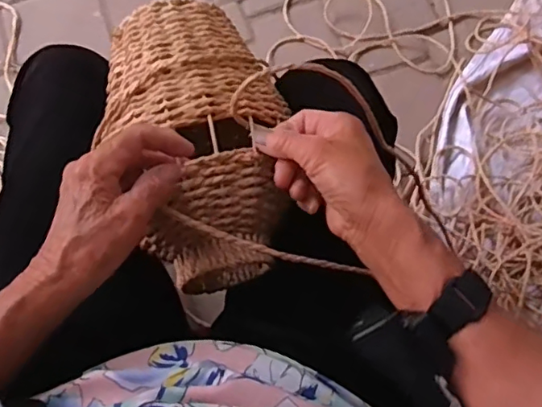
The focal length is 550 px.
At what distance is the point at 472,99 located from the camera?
101.9cm

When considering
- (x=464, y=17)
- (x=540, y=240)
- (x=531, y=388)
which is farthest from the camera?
(x=464, y=17)

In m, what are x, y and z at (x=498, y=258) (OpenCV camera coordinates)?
(0.378, 0.092, 0.922)

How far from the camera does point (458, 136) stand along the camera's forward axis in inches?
39.43

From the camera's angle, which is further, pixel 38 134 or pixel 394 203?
pixel 38 134

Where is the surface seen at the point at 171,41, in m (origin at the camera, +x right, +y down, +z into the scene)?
(-0.085, -0.138, 0.460)

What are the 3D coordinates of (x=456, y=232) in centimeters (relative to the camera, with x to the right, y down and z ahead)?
(31.5, 5.0, 94.0)

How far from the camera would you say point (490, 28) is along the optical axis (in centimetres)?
108.8

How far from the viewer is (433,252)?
36.3 cm

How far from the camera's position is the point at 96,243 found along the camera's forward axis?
0.336m

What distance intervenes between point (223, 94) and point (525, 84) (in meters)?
0.828

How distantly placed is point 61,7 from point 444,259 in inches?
38.94

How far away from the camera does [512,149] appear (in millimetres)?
1011

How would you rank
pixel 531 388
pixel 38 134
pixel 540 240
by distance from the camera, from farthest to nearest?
pixel 540 240
pixel 38 134
pixel 531 388

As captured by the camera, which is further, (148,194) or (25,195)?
(25,195)

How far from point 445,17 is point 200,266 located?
88.4 cm

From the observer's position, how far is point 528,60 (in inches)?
41.09

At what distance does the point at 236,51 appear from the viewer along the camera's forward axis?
0.471 meters

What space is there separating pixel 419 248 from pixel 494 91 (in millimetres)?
800

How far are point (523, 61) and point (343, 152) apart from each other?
32.36 inches

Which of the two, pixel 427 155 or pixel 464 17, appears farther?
pixel 464 17

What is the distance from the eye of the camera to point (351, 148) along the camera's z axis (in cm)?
38.3

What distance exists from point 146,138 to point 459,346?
0.246m
